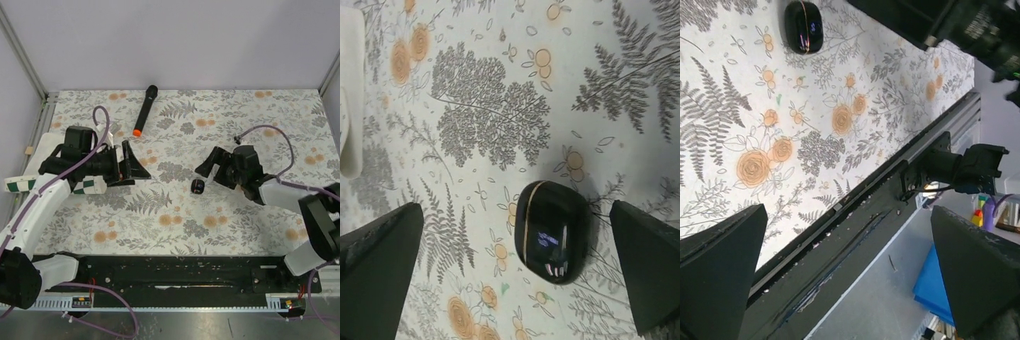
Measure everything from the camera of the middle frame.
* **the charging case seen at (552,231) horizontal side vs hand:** Right.
